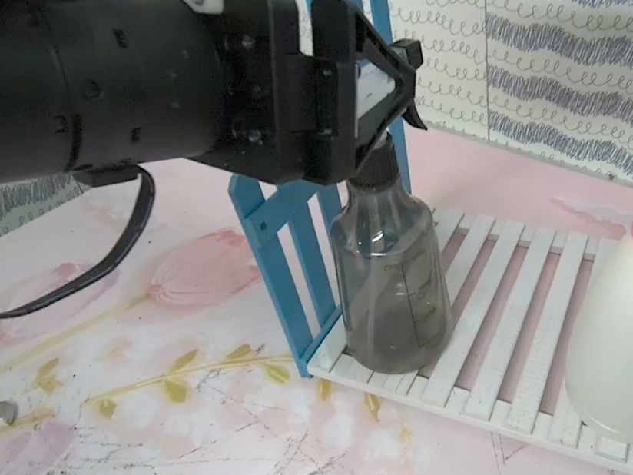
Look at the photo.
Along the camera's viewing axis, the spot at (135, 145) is 8.0 in out.
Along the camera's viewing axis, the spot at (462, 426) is 14.0 in out.
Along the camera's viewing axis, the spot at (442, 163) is 24.7 in out.
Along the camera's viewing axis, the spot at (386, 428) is 14.7 in out.
